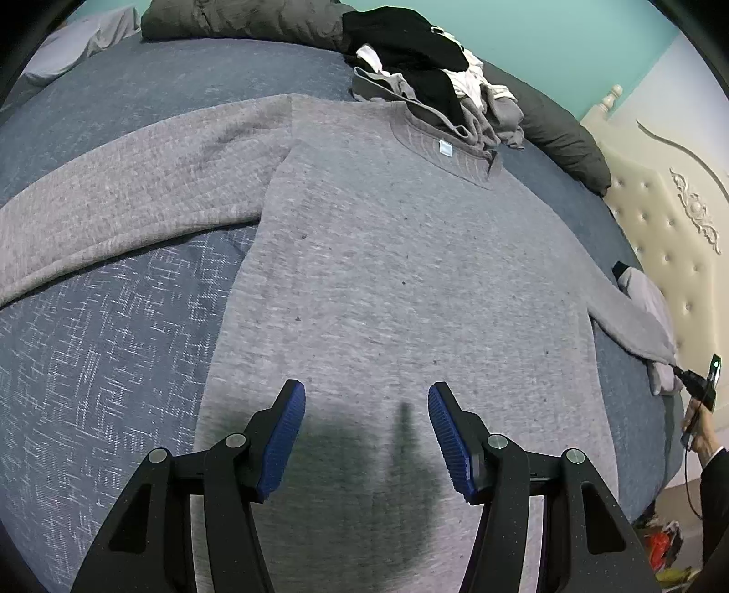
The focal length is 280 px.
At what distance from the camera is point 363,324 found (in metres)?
0.18

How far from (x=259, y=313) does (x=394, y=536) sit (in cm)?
15.0

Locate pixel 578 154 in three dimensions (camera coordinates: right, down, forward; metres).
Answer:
(0.780, -0.569, 0.685)

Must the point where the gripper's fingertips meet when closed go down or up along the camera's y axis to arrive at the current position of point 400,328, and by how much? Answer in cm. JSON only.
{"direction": "up", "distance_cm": 2.3}

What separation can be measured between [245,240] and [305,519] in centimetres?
17.9

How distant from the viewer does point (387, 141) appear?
0.30 m

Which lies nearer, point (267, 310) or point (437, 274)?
point (267, 310)

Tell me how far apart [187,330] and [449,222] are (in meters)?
0.24

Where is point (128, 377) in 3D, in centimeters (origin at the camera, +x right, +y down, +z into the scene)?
(-13.6, 3.9, 11.5)

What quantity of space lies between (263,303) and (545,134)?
1027 mm

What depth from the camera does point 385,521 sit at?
0.399 ft

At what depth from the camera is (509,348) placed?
221mm

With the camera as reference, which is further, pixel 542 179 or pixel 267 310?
pixel 542 179

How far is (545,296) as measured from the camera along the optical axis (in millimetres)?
276

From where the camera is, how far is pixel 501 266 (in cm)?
26.6

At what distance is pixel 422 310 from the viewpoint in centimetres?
19.8

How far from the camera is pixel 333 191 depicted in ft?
0.66

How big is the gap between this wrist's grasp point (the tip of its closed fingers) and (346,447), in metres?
0.04

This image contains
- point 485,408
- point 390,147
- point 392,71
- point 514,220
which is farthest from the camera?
point 392,71

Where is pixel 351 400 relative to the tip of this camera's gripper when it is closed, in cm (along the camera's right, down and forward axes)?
(-0.7, 1.5, 2.0)

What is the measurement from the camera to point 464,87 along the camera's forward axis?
0.42m

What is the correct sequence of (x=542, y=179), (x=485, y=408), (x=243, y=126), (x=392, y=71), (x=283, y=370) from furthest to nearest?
(x=542, y=179) → (x=392, y=71) → (x=243, y=126) → (x=485, y=408) → (x=283, y=370)

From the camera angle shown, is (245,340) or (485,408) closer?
(245,340)

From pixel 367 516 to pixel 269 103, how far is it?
37.6 centimetres

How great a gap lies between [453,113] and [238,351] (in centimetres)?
50.7

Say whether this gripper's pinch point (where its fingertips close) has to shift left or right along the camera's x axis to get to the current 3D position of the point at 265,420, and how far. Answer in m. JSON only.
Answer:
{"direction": "left", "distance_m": 0.033}

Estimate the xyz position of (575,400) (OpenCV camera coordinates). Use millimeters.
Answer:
(228, 98, 230)
